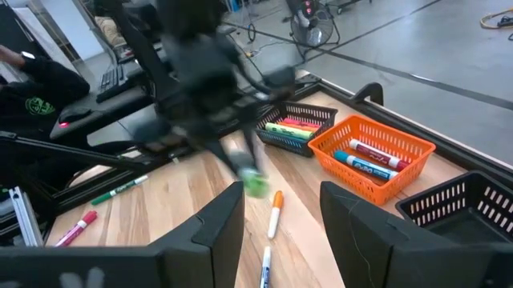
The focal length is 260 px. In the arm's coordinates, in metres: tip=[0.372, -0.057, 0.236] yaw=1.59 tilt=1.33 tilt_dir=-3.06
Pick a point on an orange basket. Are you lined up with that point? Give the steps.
Orange basket: at (412, 149)
Going straight down, the gripper lands: below the image
Offset right in the image ~ 0.176 m
Offset up in the image ~ 0.236 m
Image right, in the arm's axes = (cos(yaw), sin(yaw)) = (cos(1.59), sin(1.59)) = (-0.019, 1.000)
Image up, in the arm's axes = (-sin(yaw), cos(yaw)) = (-1.000, -0.019)
Move = offset right * image right + offset up * image up = 0.176 * (-0.019, 1.000) + 0.236 * (-1.000, -0.019) = (-0.239, 0.172) m
New position = tip + move = (0.372, -0.057) + (-0.239, 0.172) = (0.133, 0.115) m
Length of the move = sqrt((-0.239)**2 + 0.172**2) = 0.294 m
Lined up (within 0.02 m)? 0.294 >= 0.02, so no
